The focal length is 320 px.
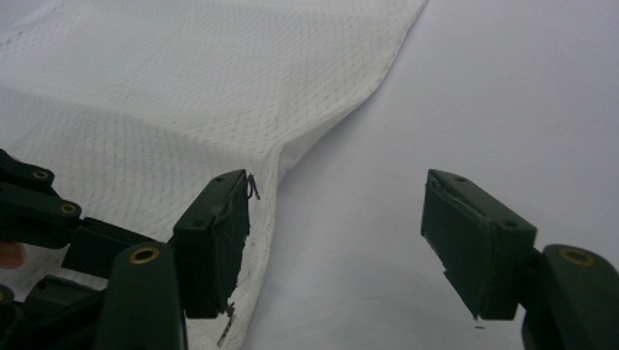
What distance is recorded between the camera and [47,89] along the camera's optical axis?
0.854 feet

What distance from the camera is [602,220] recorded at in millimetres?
146

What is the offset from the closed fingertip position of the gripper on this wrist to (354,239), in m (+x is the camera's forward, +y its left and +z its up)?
(0.042, -0.013, -0.025)

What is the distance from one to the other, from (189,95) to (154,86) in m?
0.035

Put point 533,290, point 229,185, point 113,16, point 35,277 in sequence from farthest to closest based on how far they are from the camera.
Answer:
point 113,16, point 35,277, point 229,185, point 533,290

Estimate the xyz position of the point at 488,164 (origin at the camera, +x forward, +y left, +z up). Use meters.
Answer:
(0.168, -0.095, 0.006)

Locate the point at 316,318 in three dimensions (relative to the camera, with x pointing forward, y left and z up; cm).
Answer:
(13.7, -0.3, -6.2)

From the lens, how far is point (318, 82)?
217mm

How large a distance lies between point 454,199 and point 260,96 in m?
0.164

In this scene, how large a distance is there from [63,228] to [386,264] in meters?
0.142

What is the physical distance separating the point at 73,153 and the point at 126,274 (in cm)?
19.6

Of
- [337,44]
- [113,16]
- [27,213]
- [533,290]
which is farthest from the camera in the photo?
[113,16]

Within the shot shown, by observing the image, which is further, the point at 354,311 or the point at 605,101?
the point at 605,101

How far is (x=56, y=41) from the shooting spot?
303mm

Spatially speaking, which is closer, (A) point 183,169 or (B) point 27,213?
(B) point 27,213

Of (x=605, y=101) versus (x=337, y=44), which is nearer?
(x=605, y=101)

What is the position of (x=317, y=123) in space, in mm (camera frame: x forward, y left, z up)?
(193, -5, 31)

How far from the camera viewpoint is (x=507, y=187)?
160 millimetres

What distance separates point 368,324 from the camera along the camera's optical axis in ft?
0.439

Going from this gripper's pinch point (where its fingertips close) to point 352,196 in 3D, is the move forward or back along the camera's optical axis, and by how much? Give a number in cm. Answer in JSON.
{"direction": "forward", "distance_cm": 5.5}

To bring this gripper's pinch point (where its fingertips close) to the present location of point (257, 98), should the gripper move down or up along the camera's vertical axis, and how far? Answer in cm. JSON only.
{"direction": "up", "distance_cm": 5.9}

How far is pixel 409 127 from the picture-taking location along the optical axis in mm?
187

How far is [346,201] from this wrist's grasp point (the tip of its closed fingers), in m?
0.055

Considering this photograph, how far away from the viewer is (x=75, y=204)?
13.8 cm

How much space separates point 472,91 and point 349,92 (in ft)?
0.249

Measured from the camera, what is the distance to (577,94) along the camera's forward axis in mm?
186

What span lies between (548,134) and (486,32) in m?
0.093
